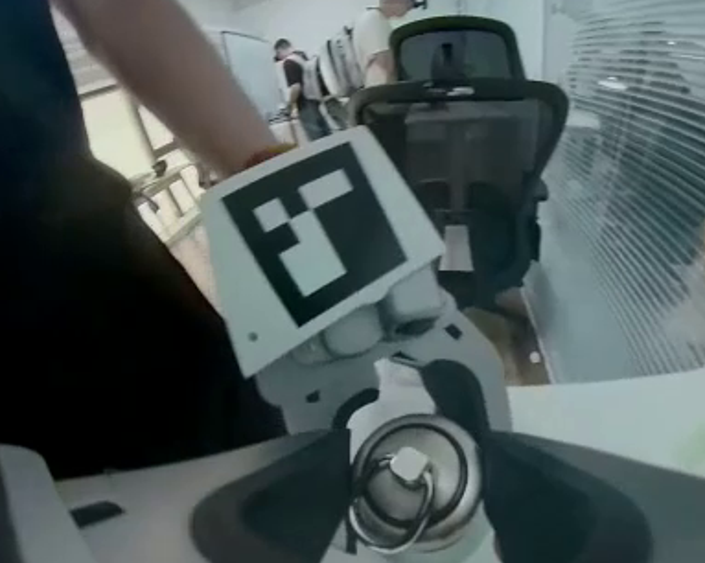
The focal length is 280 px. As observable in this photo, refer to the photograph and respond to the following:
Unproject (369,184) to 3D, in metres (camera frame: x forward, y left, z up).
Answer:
(0.101, -0.005, 0.036)

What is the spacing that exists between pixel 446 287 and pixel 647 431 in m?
0.70

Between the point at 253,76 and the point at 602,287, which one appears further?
the point at 253,76

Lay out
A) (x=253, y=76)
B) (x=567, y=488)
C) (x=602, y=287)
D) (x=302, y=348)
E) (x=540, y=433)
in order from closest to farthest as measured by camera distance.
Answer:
(x=567, y=488), (x=302, y=348), (x=540, y=433), (x=602, y=287), (x=253, y=76)

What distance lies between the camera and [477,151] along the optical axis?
0.58 meters

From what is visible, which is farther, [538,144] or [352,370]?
[538,144]

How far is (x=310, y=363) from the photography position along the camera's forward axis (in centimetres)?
12.0

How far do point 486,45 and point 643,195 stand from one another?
1.581 feet

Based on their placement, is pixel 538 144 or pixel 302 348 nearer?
pixel 302 348

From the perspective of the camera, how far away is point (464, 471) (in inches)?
3.47

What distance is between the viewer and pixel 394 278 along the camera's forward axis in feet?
0.34

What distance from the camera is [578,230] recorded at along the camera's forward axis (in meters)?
0.70

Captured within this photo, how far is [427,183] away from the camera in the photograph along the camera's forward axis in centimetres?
69.7

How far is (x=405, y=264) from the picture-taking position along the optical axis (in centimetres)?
10.6

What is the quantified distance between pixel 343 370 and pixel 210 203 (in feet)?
0.29

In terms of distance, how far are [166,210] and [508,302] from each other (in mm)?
3196

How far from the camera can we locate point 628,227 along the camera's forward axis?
1.507 feet

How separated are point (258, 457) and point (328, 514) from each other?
3.7 cm

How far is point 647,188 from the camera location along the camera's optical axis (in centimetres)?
37.8

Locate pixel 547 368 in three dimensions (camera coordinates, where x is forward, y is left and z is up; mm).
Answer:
(888, -760, -350)

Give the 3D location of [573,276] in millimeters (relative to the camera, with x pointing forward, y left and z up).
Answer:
(749, -739, 24)

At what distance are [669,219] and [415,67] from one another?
63.2cm

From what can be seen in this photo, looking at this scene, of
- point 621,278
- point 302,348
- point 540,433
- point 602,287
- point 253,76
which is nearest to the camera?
point 302,348
